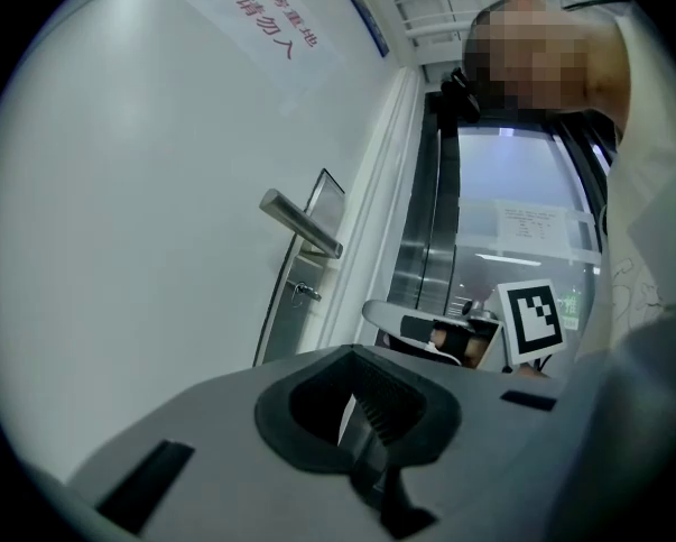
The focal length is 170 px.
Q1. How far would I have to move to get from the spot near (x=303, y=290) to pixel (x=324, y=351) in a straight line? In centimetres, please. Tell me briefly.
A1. About 16.3 cm, straight-line.

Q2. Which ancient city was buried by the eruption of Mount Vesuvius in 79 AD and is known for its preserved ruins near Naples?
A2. Pompeii

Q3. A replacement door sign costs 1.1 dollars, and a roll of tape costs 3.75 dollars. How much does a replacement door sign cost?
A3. A replacement door sign costs 1.1 dollars.

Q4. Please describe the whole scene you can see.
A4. A pale door with a metal handle and a paper sign fills the left side, next to a glass panel with a notice on it. On the right is a person with a blurred-out face, and near them is a device carrying a square black-and-white marker. Part of a grey gripper with a black-rimmed opening fills the bottom of the view.

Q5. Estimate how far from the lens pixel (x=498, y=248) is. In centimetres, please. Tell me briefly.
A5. About 47.5 cm from the camera.

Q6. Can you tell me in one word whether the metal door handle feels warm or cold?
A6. Unknown

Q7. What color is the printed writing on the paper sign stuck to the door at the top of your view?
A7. Red

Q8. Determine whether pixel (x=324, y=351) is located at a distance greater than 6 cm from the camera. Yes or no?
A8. yes

